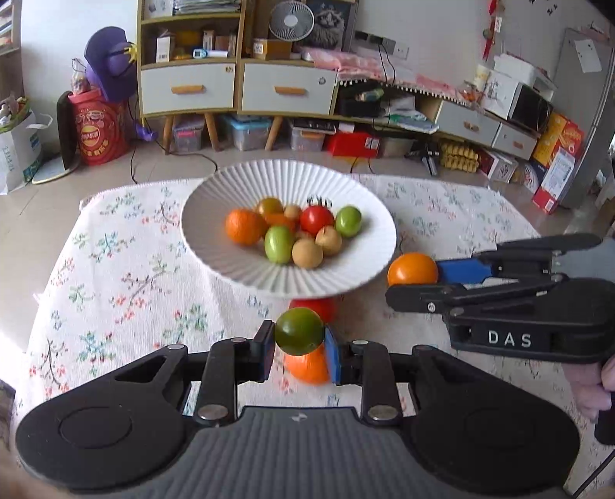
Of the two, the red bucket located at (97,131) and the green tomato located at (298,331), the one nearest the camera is the green tomato.
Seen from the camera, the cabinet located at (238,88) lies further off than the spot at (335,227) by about 0.641 m.
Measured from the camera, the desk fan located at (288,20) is 0.859 m away.
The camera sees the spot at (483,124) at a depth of 1.227 m.
